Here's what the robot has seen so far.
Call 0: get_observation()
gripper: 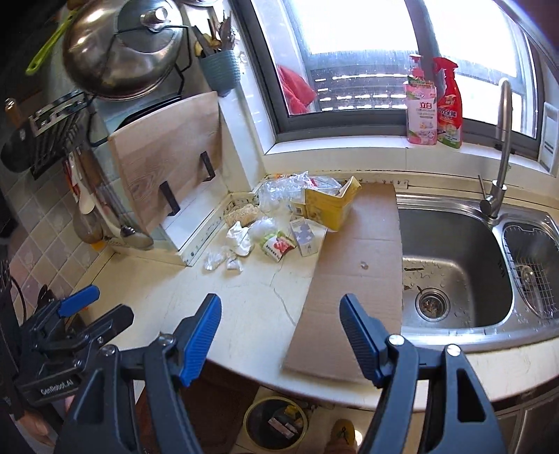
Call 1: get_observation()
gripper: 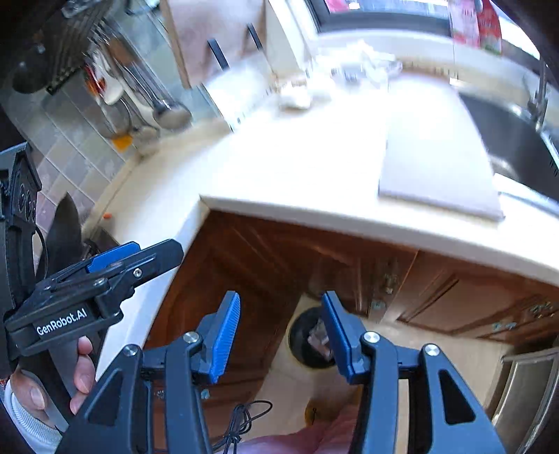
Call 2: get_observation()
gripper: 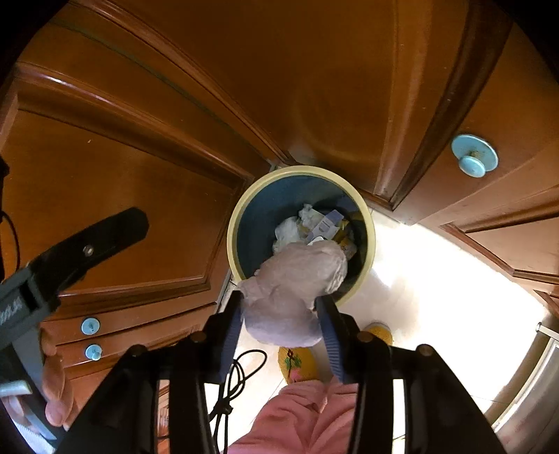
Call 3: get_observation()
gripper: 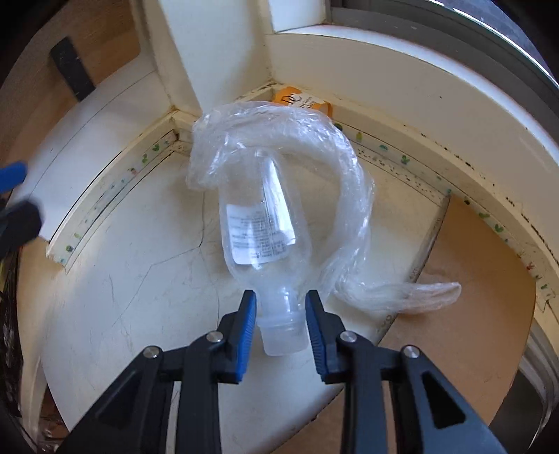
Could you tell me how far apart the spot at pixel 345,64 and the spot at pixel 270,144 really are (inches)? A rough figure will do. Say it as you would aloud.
Five inches

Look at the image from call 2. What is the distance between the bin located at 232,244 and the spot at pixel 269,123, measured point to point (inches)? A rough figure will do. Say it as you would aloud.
Eight inches

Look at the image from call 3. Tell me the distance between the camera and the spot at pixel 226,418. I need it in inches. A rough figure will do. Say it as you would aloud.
Four inches

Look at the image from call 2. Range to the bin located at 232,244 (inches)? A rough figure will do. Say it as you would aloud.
Fourteen inches

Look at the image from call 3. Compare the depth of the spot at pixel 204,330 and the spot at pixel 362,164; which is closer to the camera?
The spot at pixel 204,330

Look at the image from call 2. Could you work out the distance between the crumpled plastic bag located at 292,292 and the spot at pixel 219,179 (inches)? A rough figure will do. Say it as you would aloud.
Fourteen inches

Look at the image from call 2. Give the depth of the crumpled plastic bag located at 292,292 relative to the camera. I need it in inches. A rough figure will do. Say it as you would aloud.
Four inches

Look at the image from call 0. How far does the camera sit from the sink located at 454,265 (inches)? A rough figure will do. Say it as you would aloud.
Nineteen inches

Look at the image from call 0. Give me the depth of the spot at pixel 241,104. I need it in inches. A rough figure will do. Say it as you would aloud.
Twenty-one inches

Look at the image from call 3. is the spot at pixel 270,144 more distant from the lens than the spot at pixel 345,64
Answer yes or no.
No

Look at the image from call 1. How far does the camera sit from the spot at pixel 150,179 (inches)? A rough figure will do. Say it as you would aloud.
Nineteen inches

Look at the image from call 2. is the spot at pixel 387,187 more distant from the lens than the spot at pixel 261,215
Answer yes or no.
No

